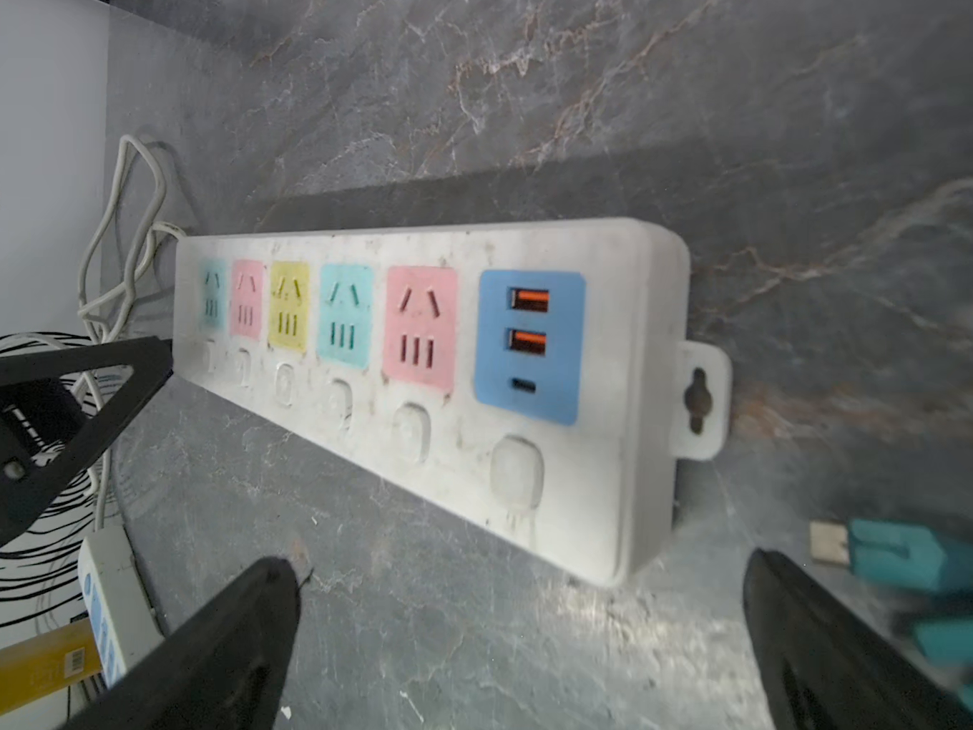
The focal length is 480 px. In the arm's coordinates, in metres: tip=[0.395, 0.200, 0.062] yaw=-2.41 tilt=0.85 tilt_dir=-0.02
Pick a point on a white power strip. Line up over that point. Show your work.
White power strip: pixel (484, 361)
Spot straight below the gripper: (572, 542)
Gap right in the image: about -0.028 m
Gap up in the image: about 0.038 m
Image right, in the arm's axes = (cos(yaw), sin(yaw)) = (cos(-2.41), sin(-2.41)) = (-0.744, -0.668)
Image up, in the arm's axes = (-sin(yaw), cos(yaw)) = (0.668, -0.744)
Move = gap right * image right + gap up * image up = -0.028 * (-0.744, -0.668) + 0.038 * (0.668, -0.744) = (0.046, -0.010) m
New position = tip + move = (0.395, 0.200) + (0.046, -0.010) = (0.441, 0.190) m
Length of the move = sqrt(0.046^2 + (-0.010)^2) = 0.047 m
Lined up to begin with (within 0.02 m)? 0.047 >= 0.02, so no
